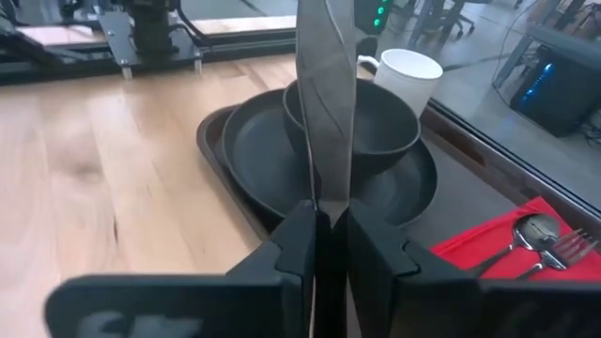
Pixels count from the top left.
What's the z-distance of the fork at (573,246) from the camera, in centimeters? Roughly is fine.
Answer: 34 centimeters
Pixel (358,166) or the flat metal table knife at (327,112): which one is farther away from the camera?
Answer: pixel (358,166)
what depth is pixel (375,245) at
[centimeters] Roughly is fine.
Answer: 7 centimeters
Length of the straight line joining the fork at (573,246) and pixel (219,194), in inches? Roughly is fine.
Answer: 16 inches
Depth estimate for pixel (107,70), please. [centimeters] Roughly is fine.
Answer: 45 centimeters
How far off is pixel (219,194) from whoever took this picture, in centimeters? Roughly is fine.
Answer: 32 centimeters
